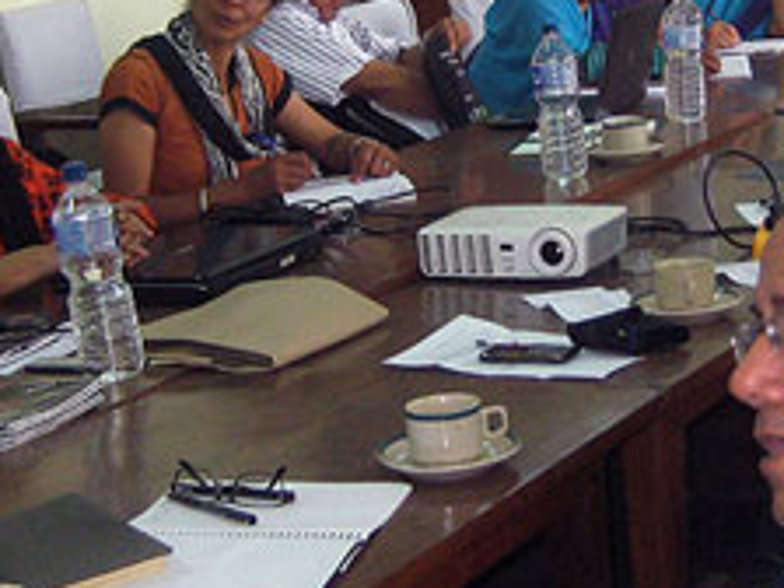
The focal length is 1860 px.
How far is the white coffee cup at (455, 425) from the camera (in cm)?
185.0
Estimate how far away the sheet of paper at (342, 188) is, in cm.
336.7
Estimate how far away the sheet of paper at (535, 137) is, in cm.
374.8
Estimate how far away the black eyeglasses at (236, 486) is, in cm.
180.6
